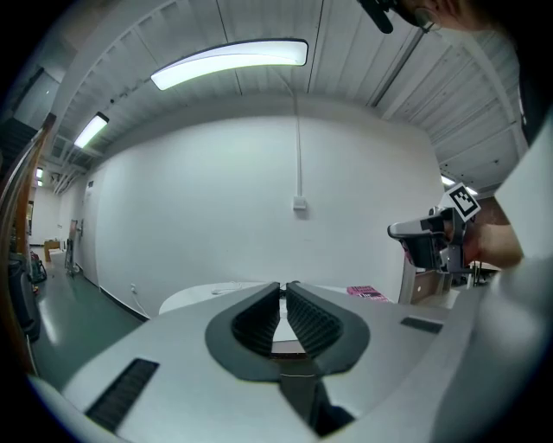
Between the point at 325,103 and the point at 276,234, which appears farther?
the point at 325,103

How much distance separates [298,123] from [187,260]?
1529 millimetres

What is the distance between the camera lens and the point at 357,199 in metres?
0.95

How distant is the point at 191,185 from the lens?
38.42 inches

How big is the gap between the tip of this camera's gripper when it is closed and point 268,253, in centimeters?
83.3

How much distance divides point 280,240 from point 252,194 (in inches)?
15.90

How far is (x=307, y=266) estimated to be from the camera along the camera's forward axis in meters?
0.91

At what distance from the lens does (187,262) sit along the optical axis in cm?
91.6

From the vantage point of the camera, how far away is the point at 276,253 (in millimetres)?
918

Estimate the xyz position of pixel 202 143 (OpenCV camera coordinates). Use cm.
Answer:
(-70.7, -72.5, 101.4)

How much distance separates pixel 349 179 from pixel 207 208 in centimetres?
116.2

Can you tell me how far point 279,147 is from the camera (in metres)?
0.99

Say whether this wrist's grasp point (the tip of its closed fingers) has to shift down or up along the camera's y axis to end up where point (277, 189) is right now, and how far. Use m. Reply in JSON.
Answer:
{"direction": "up", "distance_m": 0.291}

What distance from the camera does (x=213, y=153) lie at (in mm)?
1000

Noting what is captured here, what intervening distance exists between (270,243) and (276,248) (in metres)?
0.06

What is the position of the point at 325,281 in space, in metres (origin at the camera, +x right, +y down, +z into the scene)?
(0.351, 0.457, 0.892)

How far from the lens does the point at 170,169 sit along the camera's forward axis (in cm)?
99.7

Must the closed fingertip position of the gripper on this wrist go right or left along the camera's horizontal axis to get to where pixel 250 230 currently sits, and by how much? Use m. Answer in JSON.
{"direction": "left", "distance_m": 0.213}

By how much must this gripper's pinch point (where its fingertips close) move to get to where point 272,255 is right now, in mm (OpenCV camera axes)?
(-49, 199, 806)

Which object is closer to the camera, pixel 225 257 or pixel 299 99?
pixel 225 257

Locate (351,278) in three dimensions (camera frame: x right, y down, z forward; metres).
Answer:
(0.568, 0.449, 0.891)

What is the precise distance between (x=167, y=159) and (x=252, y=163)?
931 mm

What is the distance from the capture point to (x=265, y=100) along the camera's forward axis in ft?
3.45

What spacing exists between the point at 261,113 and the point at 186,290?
5.053 ft
